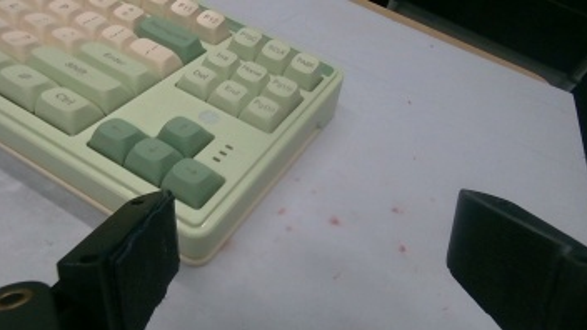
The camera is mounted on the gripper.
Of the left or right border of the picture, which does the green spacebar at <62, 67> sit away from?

right

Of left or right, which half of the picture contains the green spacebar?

left

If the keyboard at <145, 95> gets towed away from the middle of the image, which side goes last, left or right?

right

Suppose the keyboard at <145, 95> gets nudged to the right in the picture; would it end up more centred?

yes

